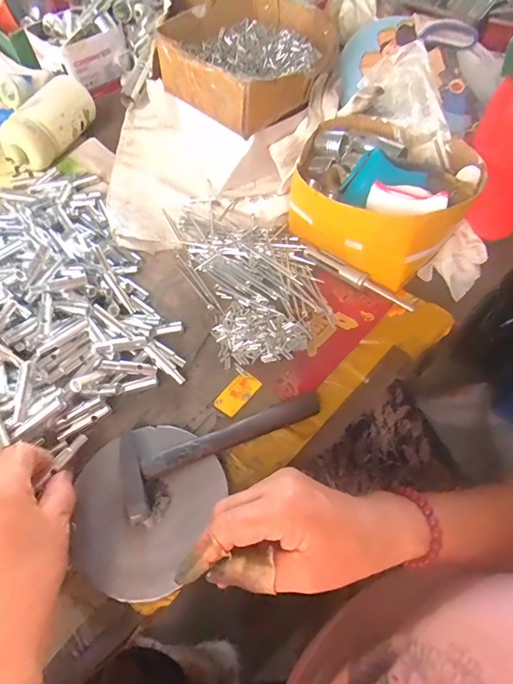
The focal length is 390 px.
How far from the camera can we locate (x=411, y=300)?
40.6cm

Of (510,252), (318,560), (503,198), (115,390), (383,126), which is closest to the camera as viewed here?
(318,560)

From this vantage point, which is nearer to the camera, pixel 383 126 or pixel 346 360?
pixel 346 360

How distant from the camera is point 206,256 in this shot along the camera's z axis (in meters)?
0.466

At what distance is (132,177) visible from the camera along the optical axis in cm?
54.2

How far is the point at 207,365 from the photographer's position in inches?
15.33

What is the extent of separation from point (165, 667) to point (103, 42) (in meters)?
0.856

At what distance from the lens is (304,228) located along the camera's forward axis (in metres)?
0.446

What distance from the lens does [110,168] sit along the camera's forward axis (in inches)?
21.84

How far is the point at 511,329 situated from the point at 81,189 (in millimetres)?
897

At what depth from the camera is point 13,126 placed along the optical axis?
20.10 inches

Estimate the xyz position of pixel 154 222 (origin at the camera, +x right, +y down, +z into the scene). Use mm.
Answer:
(-131, -153, 499)

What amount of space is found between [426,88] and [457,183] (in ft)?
0.366

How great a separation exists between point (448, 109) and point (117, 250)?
1.527ft

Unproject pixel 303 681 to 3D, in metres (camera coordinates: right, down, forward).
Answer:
(0.046, 0.335, 0.384)

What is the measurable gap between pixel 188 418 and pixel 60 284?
18.2 centimetres

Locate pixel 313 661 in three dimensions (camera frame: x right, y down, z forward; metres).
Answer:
(0.057, 0.319, 0.390)

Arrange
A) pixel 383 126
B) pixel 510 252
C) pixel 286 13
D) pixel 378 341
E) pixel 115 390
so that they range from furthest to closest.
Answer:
pixel 510 252, pixel 286 13, pixel 383 126, pixel 378 341, pixel 115 390

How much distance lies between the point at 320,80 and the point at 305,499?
1.425 ft

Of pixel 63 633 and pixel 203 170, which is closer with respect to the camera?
pixel 63 633

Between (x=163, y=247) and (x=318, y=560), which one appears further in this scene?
(x=163, y=247)

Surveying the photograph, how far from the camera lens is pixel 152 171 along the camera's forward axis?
558mm

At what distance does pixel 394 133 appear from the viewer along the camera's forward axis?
0.427 m
